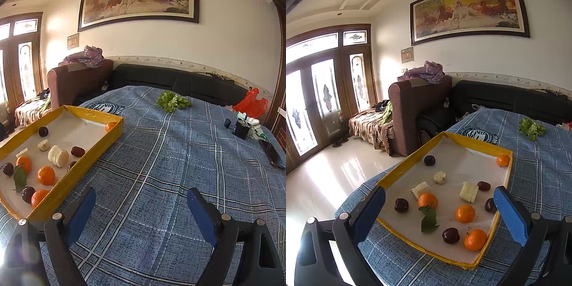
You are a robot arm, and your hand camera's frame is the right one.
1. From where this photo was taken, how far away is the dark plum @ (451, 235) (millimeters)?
around 173 mm
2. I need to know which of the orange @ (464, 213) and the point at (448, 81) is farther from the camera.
the point at (448, 81)
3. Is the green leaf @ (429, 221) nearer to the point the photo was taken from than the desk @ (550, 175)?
yes
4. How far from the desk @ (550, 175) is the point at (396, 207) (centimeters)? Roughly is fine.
around 40 cm
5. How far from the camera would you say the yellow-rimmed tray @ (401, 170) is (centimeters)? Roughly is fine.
around 31 cm
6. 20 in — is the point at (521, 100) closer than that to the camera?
no
